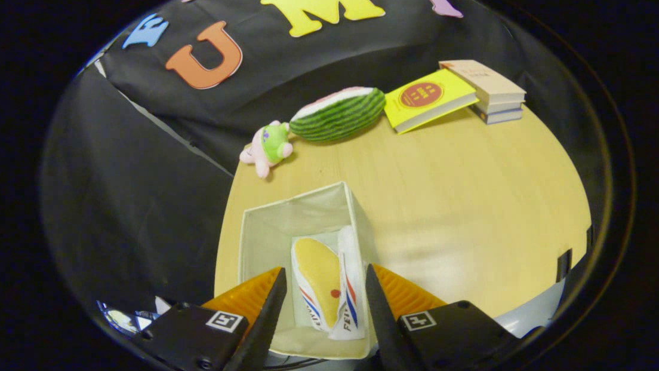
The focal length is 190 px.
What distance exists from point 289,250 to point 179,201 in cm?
68.8

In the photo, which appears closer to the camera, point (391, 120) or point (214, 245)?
point (391, 120)

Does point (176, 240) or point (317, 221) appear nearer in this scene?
point (317, 221)

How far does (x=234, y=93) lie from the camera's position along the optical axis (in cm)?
59.8

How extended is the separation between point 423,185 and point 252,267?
39.0 centimetres

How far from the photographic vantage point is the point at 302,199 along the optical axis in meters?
0.298

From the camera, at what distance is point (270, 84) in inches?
23.47

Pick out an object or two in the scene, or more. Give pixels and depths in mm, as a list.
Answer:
- yellow book (429,99): 418 mm
- open white storage box (264,226): 345 mm
- watermelon-slice plush (337,113): 477 mm
- wooden table (476,196): 318 mm

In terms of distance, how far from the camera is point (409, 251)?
1.037 feet

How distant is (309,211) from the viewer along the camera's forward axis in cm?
32.5

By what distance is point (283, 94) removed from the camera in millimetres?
643

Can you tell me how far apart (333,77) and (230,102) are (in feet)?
1.367

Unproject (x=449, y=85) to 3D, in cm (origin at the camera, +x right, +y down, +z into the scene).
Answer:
(33.3, -32.1, 38.0)

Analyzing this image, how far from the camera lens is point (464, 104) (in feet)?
1.211

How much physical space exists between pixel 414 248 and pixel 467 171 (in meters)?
0.238

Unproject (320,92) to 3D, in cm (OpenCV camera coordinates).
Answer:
(-3.1, -40.6, 65.1)

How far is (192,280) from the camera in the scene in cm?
66.5

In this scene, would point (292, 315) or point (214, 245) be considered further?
point (214, 245)
